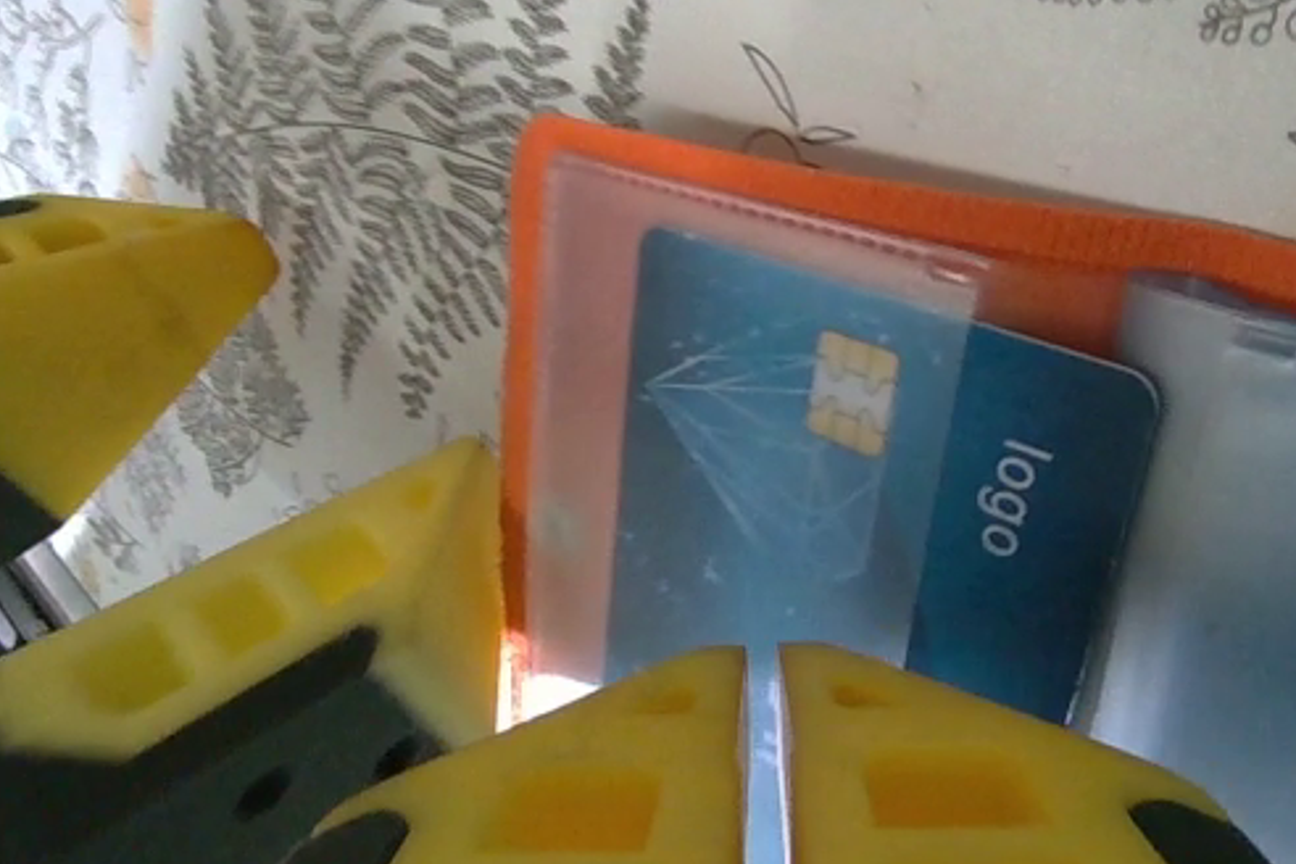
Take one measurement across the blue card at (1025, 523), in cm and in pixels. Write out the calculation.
Real size ≈ 1.8 cm
Edge pixels: (935, 498), (1117, 550)
Size in pixels = √((1117 - 935)² + (550 - 498)²) = 189 px
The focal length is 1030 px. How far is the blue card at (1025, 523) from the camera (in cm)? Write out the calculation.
Distance from the camera = focal length × real size / size in pixels = 1030 × 1.8 / 189 = 9.8 cm
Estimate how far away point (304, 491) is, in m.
0.213
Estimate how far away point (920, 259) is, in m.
0.101
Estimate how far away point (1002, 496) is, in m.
0.100
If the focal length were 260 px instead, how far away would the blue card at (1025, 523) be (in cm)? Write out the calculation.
Distance from the camera = focal length × real size / size in pixels = 260 × 1.8 / 189 = 2.5 cm
